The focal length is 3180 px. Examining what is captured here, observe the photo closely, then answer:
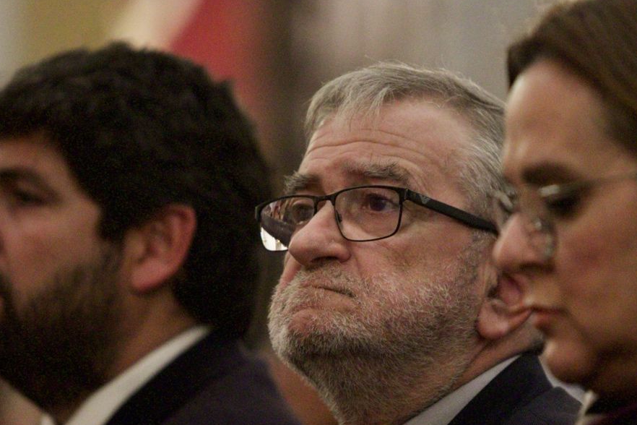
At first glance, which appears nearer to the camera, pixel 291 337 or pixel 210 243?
pixel 291 337

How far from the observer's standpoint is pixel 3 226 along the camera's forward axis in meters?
6.24

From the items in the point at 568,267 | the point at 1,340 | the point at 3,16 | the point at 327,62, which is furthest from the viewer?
the point at 327,62

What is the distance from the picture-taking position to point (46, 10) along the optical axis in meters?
11.9

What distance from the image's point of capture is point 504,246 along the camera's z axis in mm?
3864

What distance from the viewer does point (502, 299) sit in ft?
16.6

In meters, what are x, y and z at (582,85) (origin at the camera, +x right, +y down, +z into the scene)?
(0.31, -0.15, 3.75)

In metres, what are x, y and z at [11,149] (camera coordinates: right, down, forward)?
(-0.61, -0.13, 6.34)

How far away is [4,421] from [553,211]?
206 inches

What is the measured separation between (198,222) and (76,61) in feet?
1.52

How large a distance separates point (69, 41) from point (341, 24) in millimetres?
2553

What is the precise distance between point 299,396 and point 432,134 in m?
2.94

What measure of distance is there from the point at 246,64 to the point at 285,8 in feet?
1.34

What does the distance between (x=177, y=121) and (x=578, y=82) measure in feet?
9.09

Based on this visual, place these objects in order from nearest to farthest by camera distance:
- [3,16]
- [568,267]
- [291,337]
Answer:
[568,267] < [291,337] < [3,16]

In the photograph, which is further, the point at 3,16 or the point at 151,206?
the point at 3,16

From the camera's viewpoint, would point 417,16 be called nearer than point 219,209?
No

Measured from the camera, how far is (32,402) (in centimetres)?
625

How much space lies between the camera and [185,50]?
14037 mm

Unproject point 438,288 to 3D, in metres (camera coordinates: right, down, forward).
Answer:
(0.19, 0.12, 4.96)

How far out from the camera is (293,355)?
4.94m

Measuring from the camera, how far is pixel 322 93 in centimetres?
553

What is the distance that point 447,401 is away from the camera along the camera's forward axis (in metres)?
4.91
